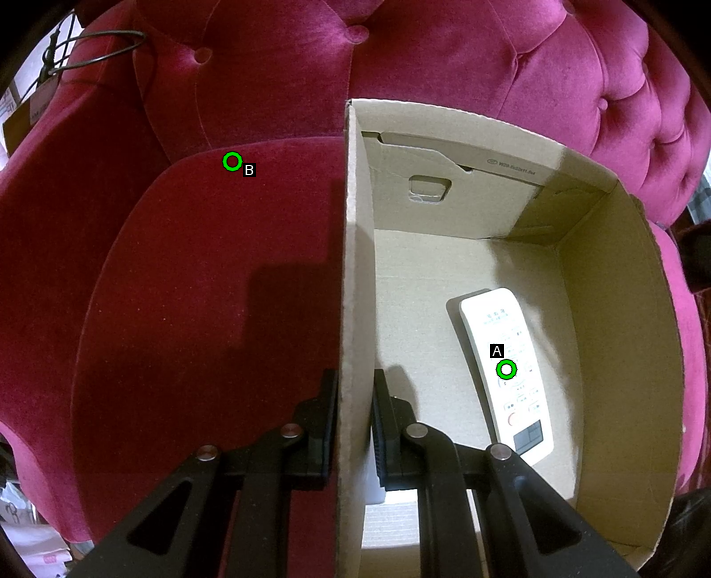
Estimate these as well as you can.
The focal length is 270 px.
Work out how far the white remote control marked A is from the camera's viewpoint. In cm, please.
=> 15.6
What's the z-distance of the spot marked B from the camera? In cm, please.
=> 26.8
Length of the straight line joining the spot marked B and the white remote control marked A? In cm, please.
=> 33.9
